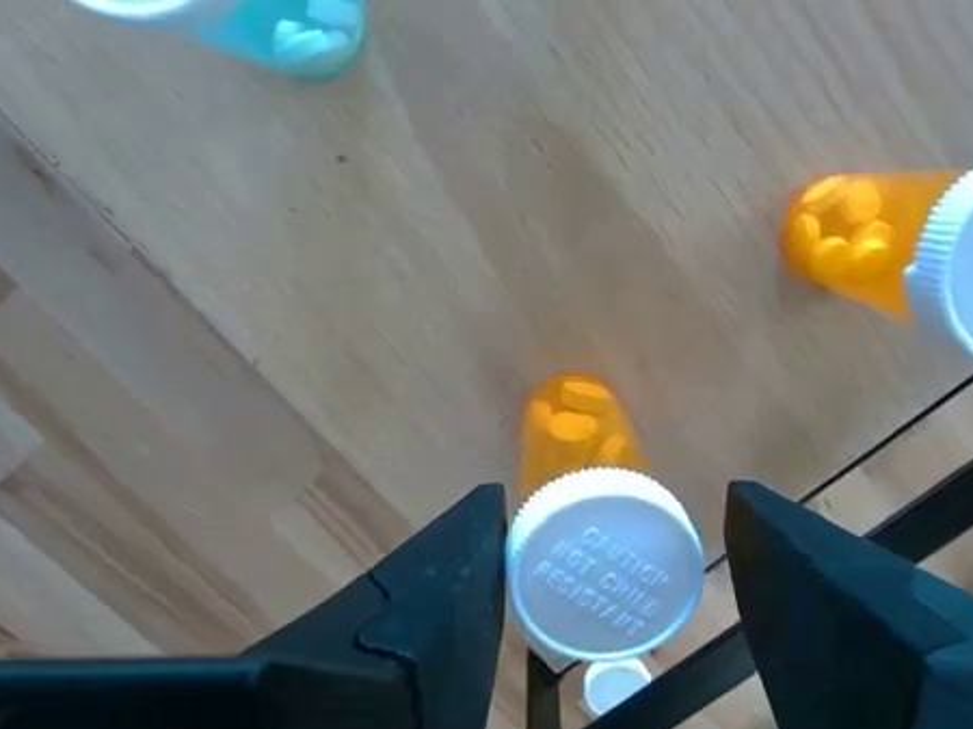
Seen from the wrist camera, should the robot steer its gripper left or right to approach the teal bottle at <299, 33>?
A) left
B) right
A)
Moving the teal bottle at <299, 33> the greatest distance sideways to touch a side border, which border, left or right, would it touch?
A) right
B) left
A)
